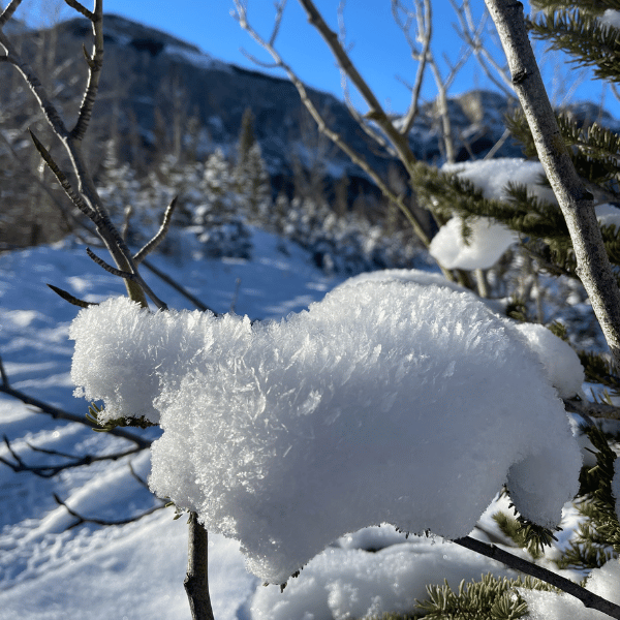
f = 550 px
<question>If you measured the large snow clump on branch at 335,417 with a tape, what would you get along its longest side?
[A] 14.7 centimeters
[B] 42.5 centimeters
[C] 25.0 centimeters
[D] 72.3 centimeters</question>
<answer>C</answer>
